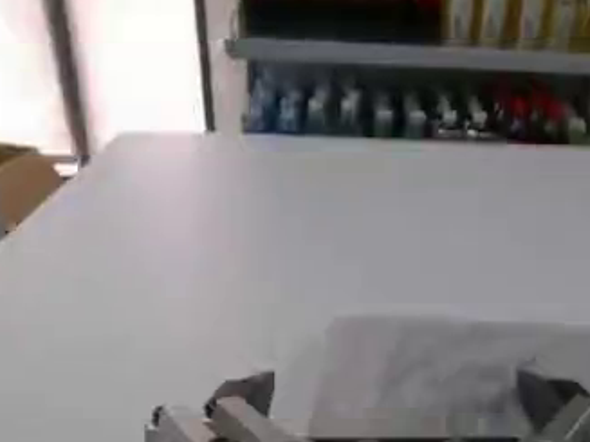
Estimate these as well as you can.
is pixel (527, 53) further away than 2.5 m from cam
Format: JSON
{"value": false}
